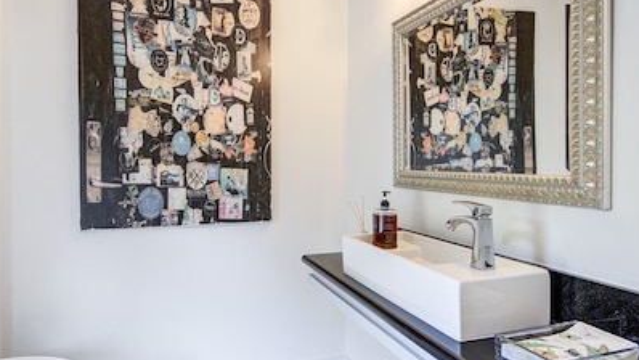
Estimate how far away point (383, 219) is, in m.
1.37
